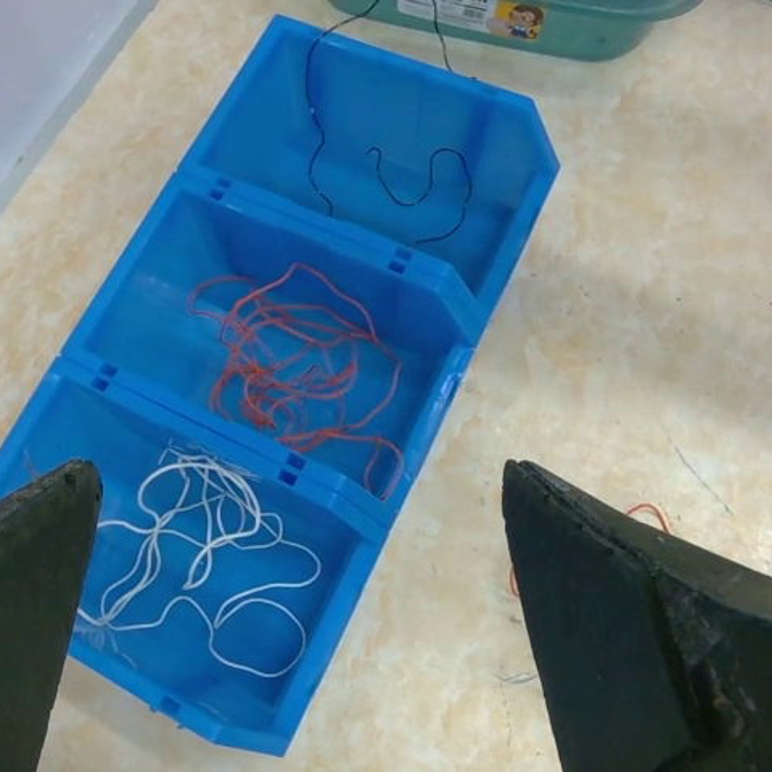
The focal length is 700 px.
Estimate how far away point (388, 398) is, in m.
0.533
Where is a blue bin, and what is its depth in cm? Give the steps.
Pixel: (415, 121)
Opposite edges: (239, 75), (533, 223)
Apparent span = √((533 − 239)² + (223 − 75)²) = 329 px
Real span ≈ 24.2 cm
Depth = focal length × real span ÷ apparent span = 700 × 24.2 ÷ 329 = 51.5 cm
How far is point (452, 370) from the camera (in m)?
0.482
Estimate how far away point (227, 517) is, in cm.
51.3
